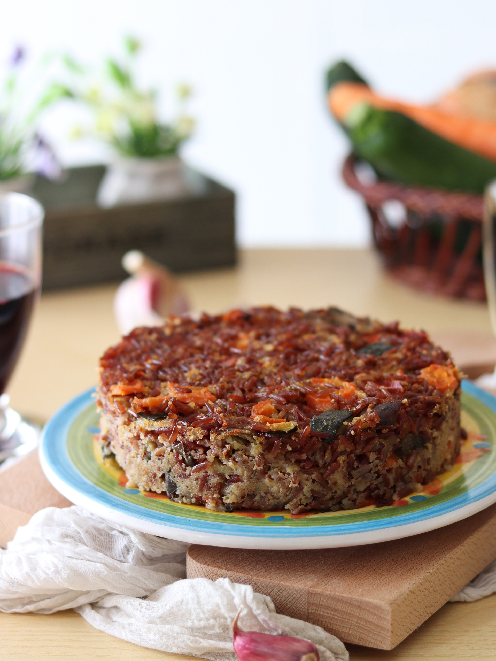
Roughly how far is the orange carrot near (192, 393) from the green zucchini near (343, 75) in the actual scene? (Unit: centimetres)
approx. 50.3 centimetres
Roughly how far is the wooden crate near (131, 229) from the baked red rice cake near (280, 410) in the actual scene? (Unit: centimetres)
approx. 43.3 centimetres
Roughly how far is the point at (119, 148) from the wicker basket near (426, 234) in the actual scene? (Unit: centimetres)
approx. 27.9 centimetres
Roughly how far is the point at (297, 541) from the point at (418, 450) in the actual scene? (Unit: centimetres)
approx. 8.8 centimetres
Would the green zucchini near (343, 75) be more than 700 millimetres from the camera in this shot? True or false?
true
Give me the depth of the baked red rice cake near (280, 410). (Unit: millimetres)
approx. 660 millimetres
